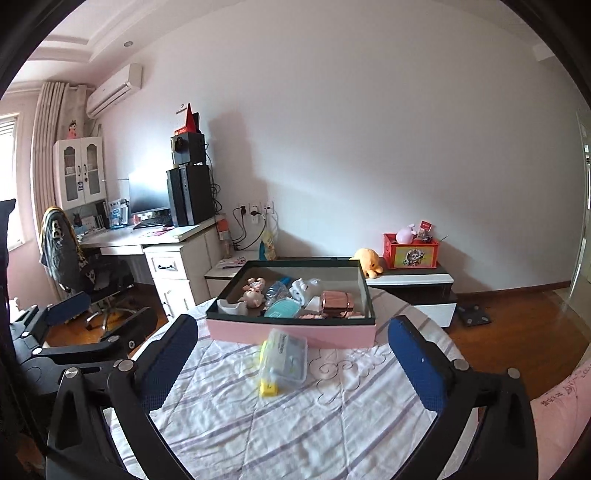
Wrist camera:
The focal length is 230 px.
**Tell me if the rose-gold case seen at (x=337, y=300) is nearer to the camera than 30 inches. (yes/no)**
Yes.

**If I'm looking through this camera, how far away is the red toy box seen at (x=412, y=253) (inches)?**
I'd say 47.3 inches.

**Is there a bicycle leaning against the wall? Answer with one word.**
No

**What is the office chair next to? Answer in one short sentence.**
The office chair is next to the white desk.

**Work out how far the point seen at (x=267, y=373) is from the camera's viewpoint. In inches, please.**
Roughly 10.2 inches.

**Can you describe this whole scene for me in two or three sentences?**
This is a bright room with pale walls and a wooden floor, seen past dark gripper arms with blue pads. In the middle, a box of small items sits on a light quilted cover beside a clear plastic container. A white desk with a monitor stands on the left under a wall-mounted air conditioner.

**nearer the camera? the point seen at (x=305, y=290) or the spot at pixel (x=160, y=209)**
The point seen at (x=305, y=290) is nearer the lens.

